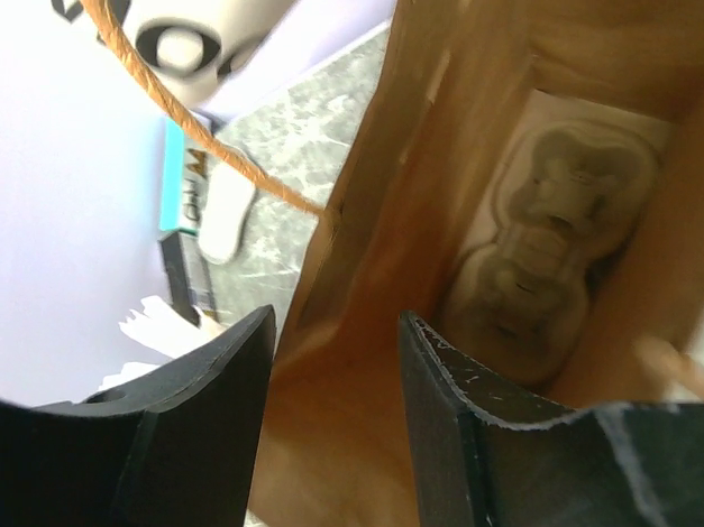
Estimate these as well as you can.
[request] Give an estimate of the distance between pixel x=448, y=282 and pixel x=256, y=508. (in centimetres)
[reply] Roughly 29.8 cm.
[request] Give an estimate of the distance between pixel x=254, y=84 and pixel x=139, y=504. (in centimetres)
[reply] Roughly 67.6 cm.
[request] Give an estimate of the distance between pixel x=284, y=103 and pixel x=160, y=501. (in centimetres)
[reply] Roughly 60.5 cm.
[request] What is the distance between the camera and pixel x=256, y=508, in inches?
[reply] 5.5 in, roughly.
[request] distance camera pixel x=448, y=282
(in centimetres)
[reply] Approximately 40.5 cm.
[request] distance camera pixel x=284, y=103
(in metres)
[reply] Its depth is about 0.610 m.
